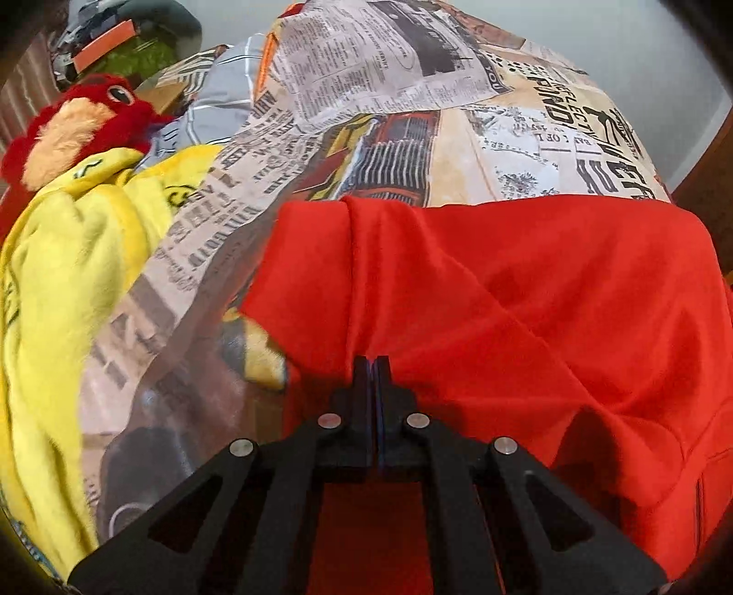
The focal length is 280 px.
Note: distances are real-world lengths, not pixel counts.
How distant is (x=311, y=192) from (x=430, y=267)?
11.3 centimetres

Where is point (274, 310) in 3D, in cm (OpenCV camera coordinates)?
(-3.9, 0.6, 11.6)

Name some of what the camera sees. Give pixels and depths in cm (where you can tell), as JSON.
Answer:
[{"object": "red plush toy", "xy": [87, 114]}, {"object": "newsprint-patterned bedspread", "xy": [367, 151], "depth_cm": 20.6}, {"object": "fuzzy yellow blanket", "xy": [60, 274]}]

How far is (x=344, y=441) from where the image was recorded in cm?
7.2

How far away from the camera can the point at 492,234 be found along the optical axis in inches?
5.16

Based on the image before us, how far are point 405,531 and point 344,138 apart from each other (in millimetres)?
267

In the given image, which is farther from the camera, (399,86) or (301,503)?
(399,86)

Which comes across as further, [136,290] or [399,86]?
[399,86]

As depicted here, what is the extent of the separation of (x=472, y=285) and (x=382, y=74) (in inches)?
10.92

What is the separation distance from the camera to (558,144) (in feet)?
0.583

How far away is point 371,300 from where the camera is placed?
11.9 centimetres

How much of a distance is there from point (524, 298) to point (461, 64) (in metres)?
0.342

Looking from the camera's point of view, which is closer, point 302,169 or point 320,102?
point 302,169

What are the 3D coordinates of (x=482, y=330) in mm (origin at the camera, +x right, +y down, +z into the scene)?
(51, 15, 114)

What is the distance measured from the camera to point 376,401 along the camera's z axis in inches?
3.51

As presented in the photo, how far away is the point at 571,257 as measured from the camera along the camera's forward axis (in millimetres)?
119

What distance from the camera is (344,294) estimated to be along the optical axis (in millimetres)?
121

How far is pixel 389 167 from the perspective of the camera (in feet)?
0.653
